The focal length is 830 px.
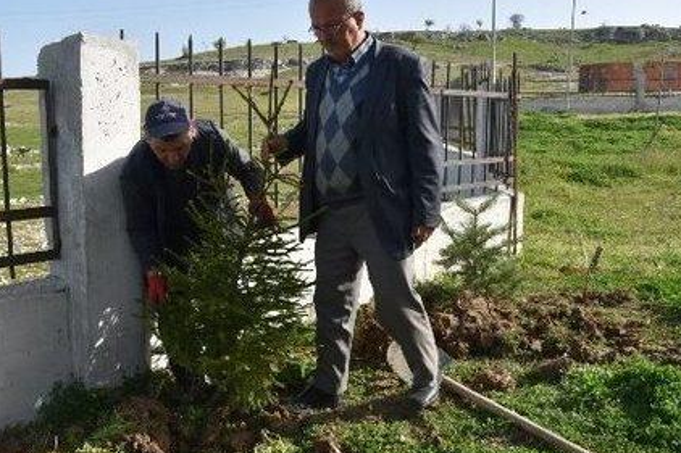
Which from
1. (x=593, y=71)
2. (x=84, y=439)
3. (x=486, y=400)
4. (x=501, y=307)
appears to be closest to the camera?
(x=84, y=439)

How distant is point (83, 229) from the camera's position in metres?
4.61

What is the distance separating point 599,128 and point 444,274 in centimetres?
2096

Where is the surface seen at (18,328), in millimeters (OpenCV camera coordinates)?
(-1806, 570, 4511)

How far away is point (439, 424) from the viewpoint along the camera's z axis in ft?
15.4

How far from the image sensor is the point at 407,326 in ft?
15.1

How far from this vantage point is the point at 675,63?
6218cm

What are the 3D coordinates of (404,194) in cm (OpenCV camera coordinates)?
(33, -17, 438)

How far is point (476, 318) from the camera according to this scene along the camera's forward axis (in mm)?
6180

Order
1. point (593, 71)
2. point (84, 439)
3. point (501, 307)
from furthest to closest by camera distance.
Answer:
point (593, 71) > point (501, 307) > point (84, 439)

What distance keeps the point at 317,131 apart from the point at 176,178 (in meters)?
0.83

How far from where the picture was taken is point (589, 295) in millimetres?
7513

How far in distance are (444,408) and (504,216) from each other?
4741 millimetres

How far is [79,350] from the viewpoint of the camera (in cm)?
474

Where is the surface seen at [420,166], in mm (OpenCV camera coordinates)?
(411, -309, 4331)

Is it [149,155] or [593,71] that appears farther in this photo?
[593,71]

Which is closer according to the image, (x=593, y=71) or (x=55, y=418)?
(x=55, y=418)

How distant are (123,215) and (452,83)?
682 cm

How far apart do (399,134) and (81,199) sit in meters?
1.81

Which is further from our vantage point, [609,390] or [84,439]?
[609,390]

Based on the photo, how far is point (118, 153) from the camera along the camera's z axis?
15.5ft

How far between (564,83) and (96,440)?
70481 mm

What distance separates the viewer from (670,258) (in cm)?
966
